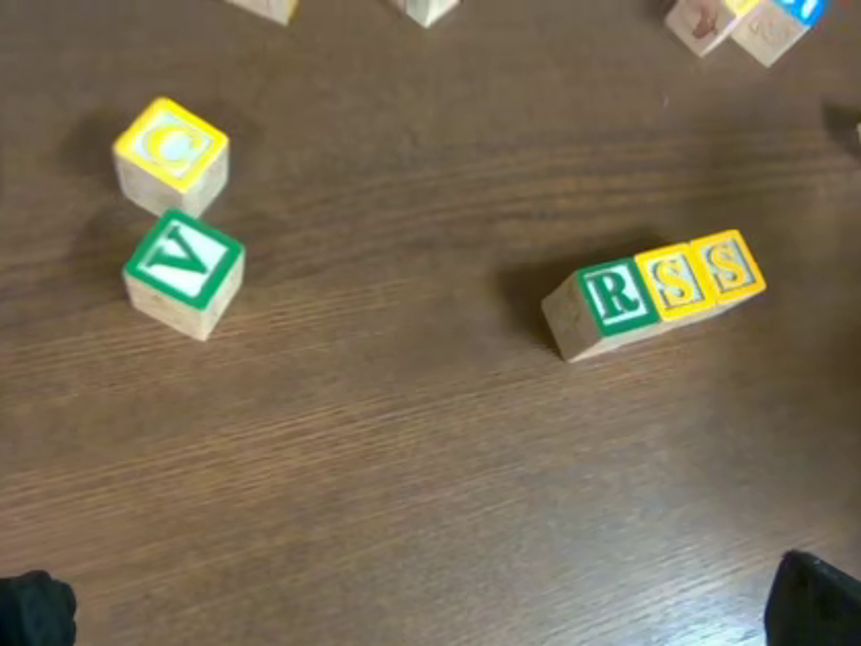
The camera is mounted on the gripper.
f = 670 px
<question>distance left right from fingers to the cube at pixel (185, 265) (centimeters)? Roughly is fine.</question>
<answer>Looks like 7 centimeters left.</answer>
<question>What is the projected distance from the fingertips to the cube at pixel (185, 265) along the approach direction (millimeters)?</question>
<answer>The cube at pixel (185, 265): 150 millimeters.</answer>
